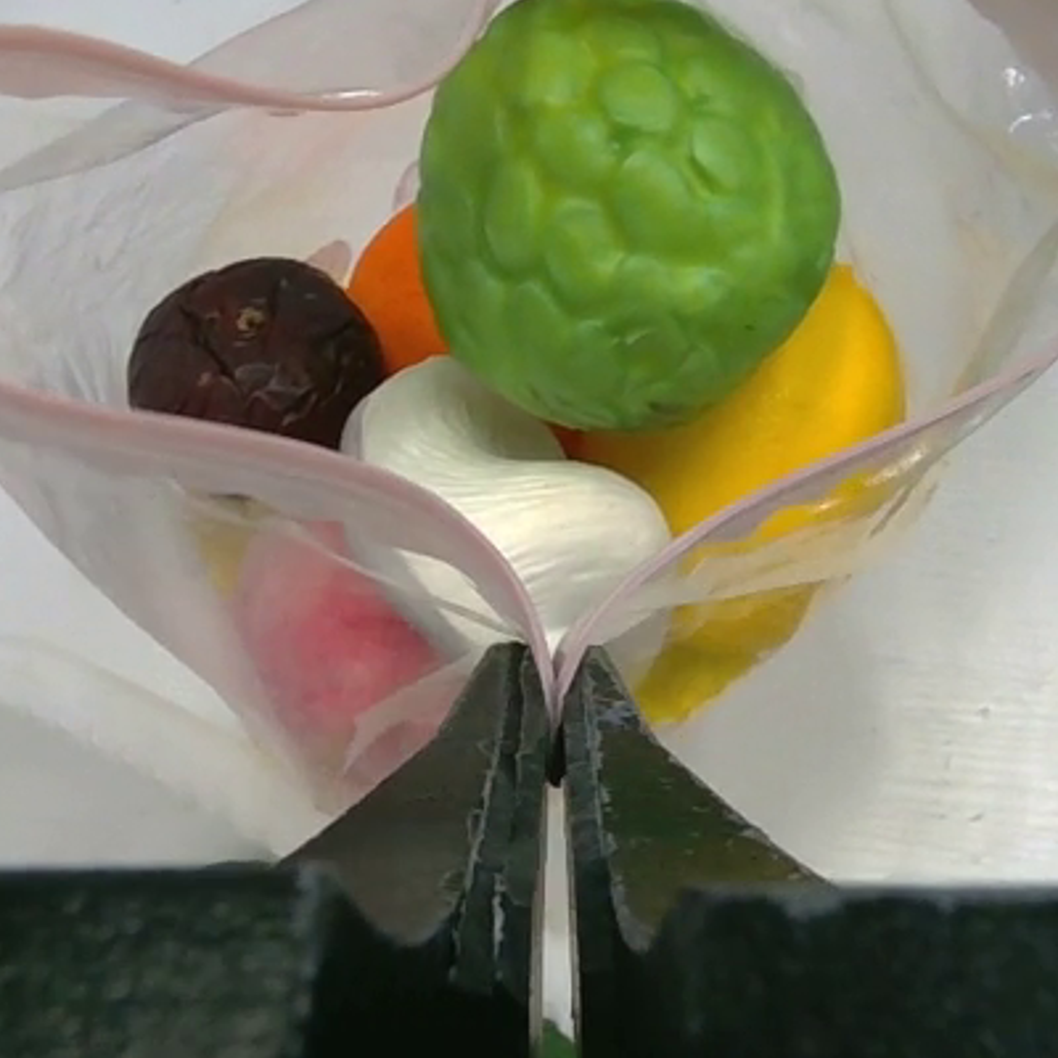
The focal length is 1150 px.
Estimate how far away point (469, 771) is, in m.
0.098
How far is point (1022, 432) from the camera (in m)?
0.414
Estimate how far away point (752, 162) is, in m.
0.171
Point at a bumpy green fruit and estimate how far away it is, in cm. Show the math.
Pixel: (625, 199)
Edge pixels: (447, 77), (781, 344)
Span in pixels = √((781 - 447)² + (344 - 77)²) = 428 px
Actual span ≈ 6.8 cm
Distance from the camera = focal length × actual span / span in pixels = 1150 × 6.8 / 428 = 18.3 cm
